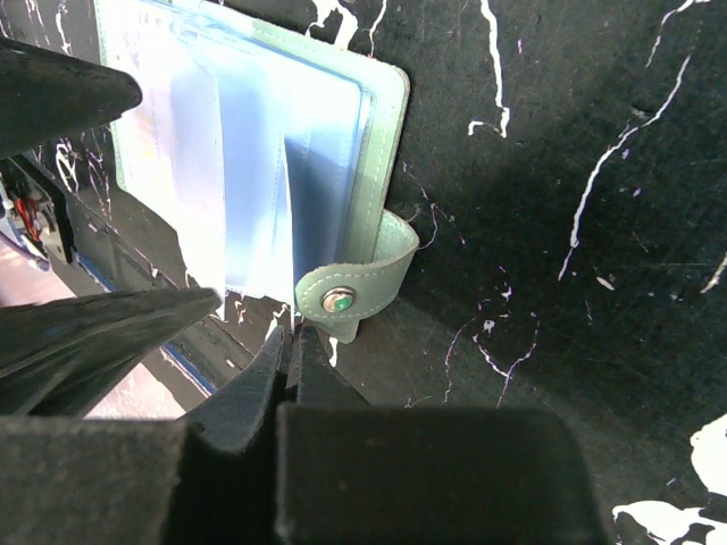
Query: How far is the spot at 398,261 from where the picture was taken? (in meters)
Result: The spot at 398,261 is at a depth of 0.142 meters.
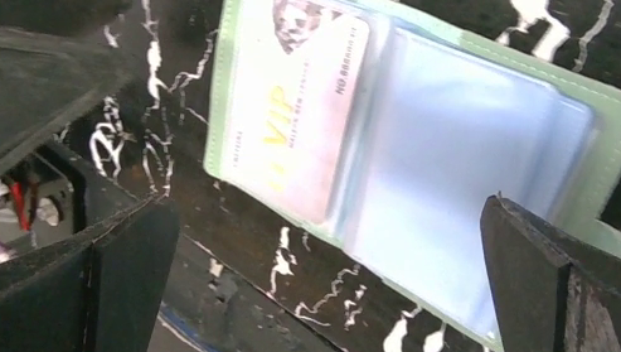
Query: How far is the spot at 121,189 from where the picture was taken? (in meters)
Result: The spot at 121,189 is at a depth of 0.328 meters.
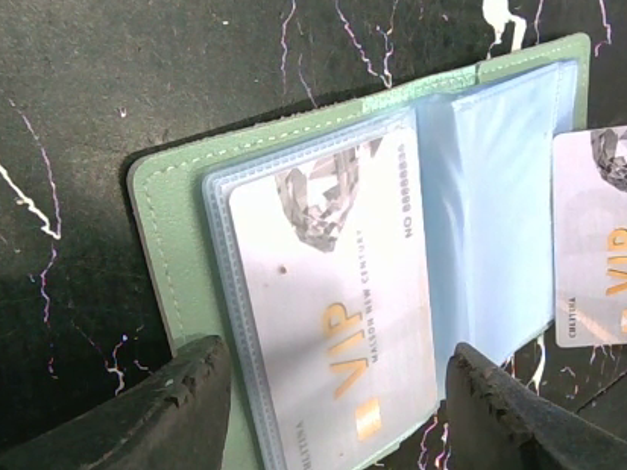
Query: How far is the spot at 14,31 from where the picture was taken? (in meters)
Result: The spot at 14,31 is at a depth of 0.114 meters.
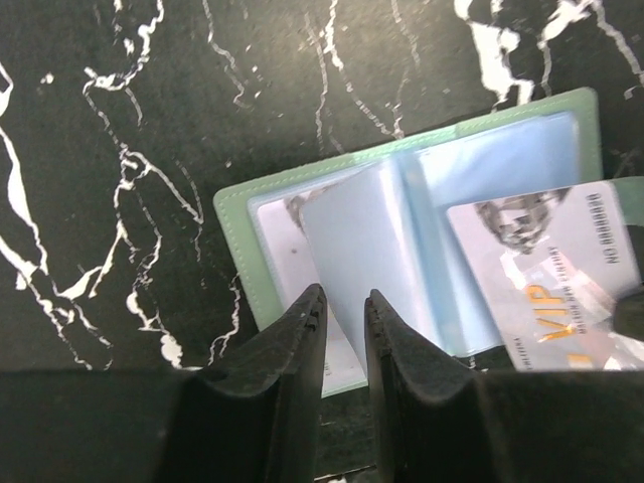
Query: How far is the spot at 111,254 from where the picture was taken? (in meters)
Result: The spot at 111,254 is at a depth of 0.185 meters.
